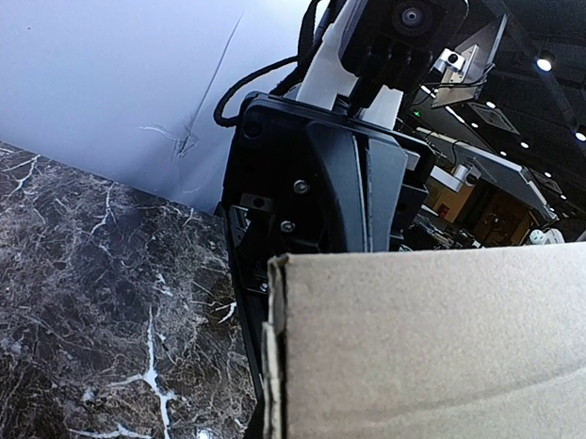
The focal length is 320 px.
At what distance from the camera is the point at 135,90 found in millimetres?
562

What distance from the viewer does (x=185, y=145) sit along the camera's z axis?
64.4 centimetres

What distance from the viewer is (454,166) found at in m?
0.787

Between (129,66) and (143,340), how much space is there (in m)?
0.522

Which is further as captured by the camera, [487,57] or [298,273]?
[487,57]

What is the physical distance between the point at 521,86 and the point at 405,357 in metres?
4.942

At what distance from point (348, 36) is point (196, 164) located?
0.606 m

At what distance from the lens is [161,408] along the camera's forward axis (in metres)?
0.238

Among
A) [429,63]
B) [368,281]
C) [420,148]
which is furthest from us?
[420,148]

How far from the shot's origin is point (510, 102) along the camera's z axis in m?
3.954

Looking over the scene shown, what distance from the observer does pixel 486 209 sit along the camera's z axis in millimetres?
4151

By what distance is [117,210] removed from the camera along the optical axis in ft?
1.573

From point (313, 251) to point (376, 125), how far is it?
69mm

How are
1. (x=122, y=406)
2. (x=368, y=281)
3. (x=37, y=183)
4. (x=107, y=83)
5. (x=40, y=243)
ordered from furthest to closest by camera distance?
1. (x=107, y=83)
2. (x=37, y=183)
3. (x=40, y=243)
4. (x=122, y=406)
5. (x=368, y=281)

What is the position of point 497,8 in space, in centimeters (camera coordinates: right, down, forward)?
(222.4, -226.4, 247.2)

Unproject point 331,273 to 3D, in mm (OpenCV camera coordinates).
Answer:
(7, 10, 62)

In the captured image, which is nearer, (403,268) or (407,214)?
(403,268)

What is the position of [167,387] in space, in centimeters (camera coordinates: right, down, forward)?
(-11.8, 15.9, 26.2)

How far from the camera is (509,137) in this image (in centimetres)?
475.9

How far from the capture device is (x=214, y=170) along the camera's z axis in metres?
0.687

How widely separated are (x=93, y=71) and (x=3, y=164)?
0.258 m

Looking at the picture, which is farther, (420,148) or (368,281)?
(420,148)

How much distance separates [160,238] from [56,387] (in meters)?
0.304
